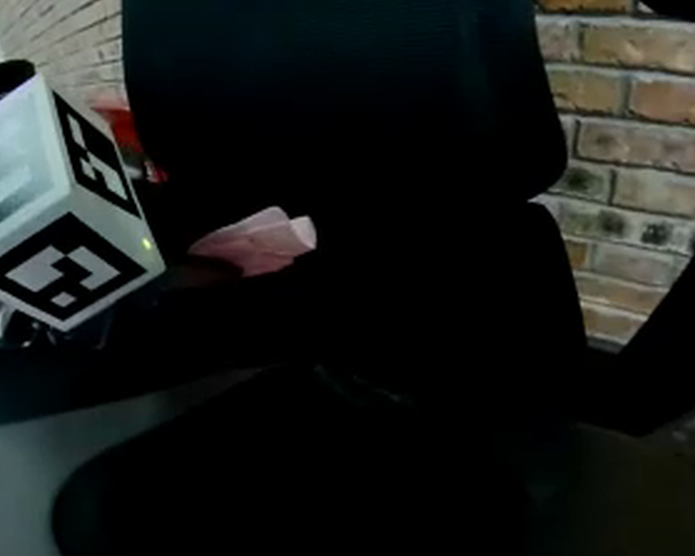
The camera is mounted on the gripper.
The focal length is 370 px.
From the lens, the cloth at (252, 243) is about twenty-six centimetres away.
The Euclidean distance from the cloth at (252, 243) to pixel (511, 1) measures twenty-six centimetres.
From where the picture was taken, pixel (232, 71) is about thirty-three centimetres away.
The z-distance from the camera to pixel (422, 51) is twenty-seven centimetres.
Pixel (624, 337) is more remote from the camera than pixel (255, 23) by twenty-eight centimetres.
